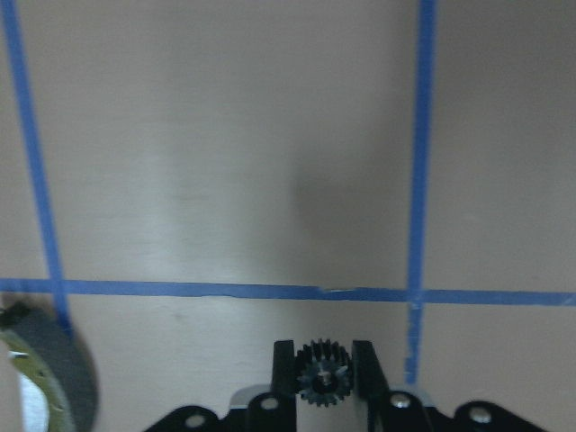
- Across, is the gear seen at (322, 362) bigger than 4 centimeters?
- Nope
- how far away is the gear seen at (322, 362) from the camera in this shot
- It's about 14.1 centimeters away.
